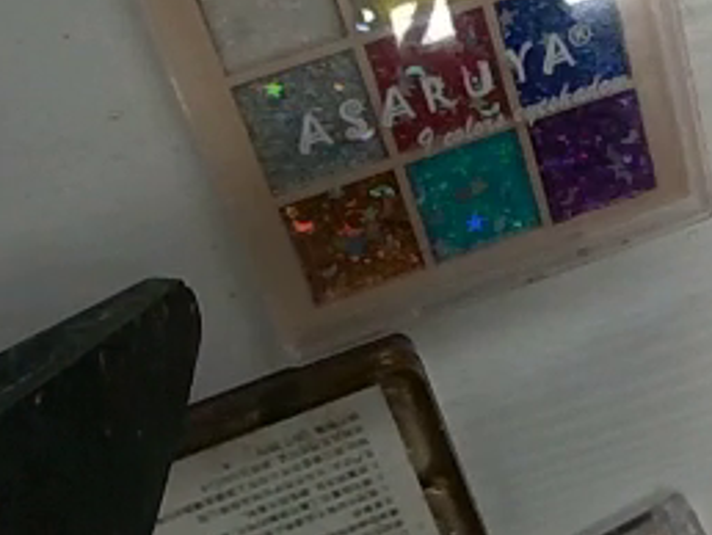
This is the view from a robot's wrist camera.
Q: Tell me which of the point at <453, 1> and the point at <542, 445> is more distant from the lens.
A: point at <542, 445>
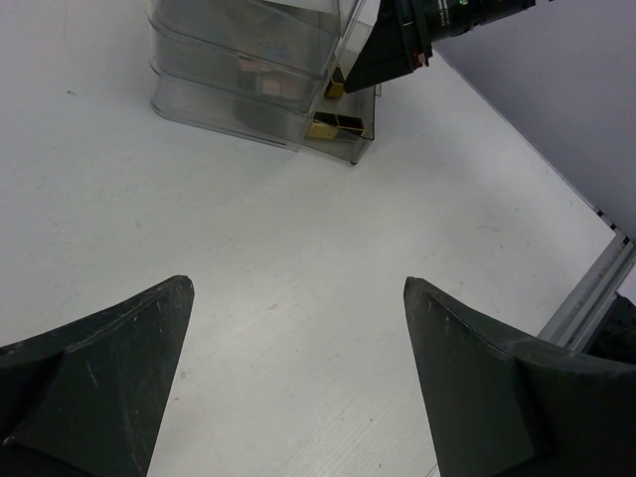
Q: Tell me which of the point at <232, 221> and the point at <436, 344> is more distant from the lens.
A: point at <232, 221>
